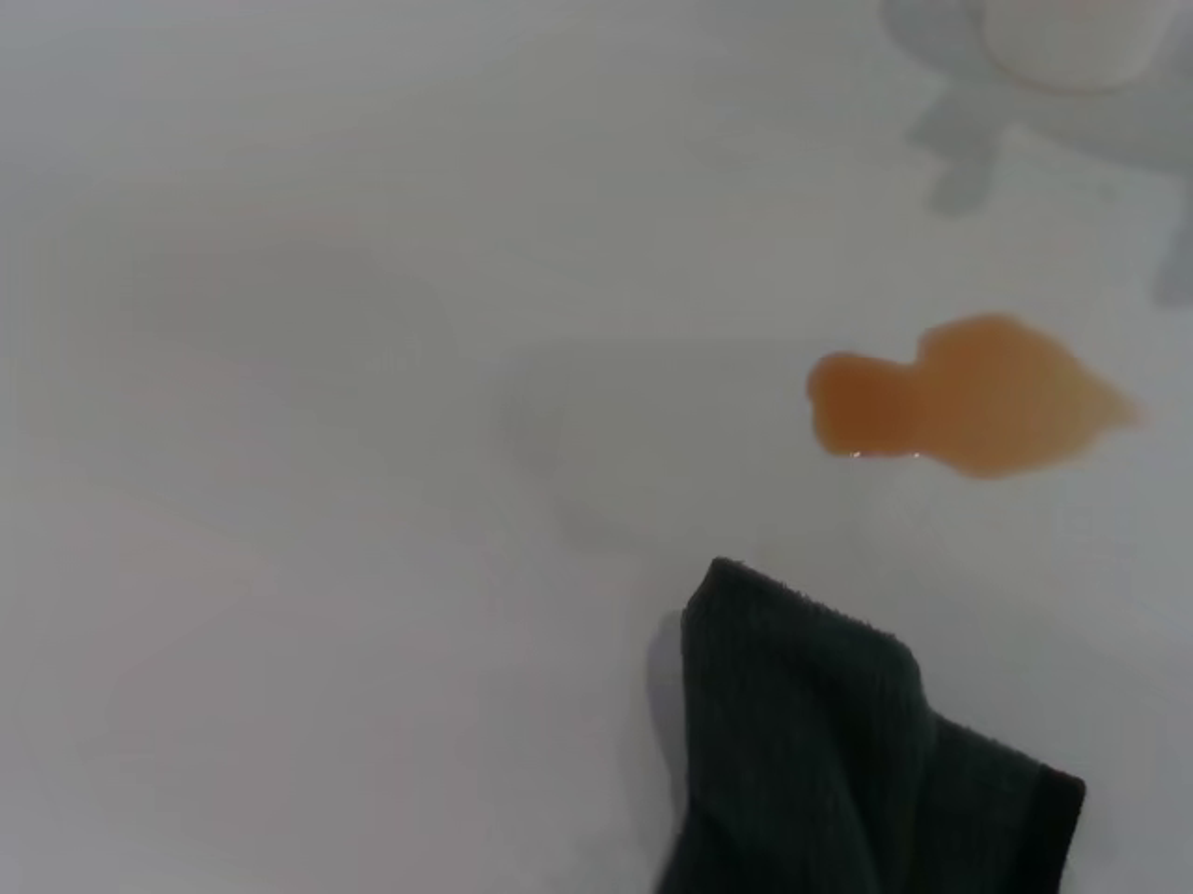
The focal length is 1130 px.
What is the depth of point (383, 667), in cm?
25.0
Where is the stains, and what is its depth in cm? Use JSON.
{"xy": [979, 397], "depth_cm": 29.4}
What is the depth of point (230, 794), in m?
0.234
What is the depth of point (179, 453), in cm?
28.6
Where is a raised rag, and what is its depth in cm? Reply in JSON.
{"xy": [822, 764], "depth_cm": 22.2}
